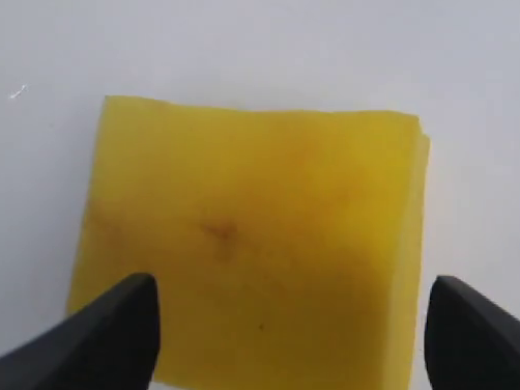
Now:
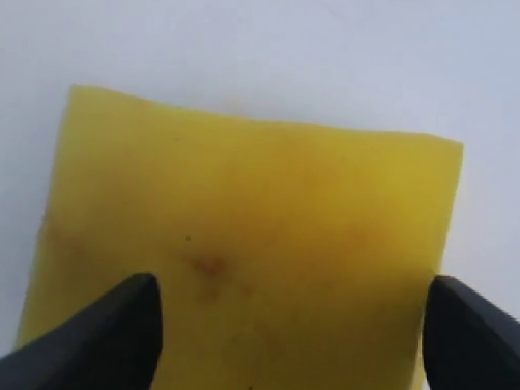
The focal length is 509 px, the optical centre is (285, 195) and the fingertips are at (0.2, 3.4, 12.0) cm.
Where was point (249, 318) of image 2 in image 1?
[256, 272]
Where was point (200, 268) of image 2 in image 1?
[215, 234]
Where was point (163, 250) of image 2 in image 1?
[184, 223]
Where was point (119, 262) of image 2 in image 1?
[149, 237]
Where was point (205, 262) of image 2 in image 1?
[219, 229]
